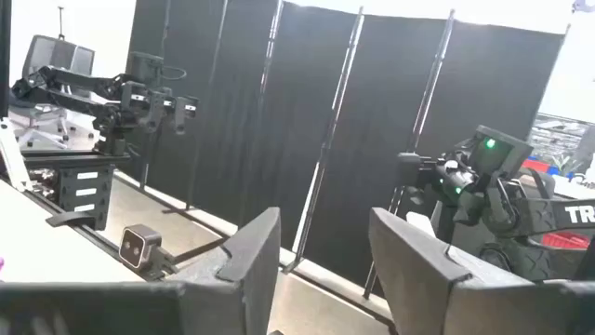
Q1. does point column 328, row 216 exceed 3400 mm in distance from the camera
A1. No.

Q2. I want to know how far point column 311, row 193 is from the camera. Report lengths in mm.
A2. Approx. 2092 mm.

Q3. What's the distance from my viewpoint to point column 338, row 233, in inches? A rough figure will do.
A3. Approx. 81 in.

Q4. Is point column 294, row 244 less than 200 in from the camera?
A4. Yes.

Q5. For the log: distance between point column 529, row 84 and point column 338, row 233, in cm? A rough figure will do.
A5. Approx. 138 cm.

